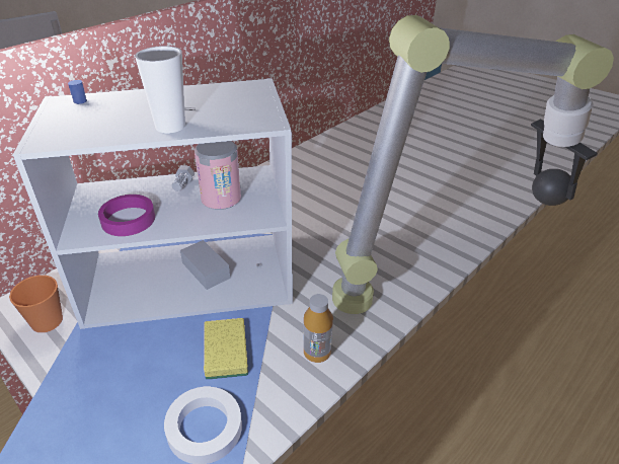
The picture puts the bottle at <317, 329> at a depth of thirty-three inches.
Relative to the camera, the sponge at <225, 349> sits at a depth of thirty-four inches.
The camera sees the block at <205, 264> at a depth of thirty-nine inches.
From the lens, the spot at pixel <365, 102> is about seventy-nine inches away.
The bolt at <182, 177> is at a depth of thirty-seven inches.
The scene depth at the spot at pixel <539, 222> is ninety-four inches.
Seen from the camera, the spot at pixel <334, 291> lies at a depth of thirty-eight inches.
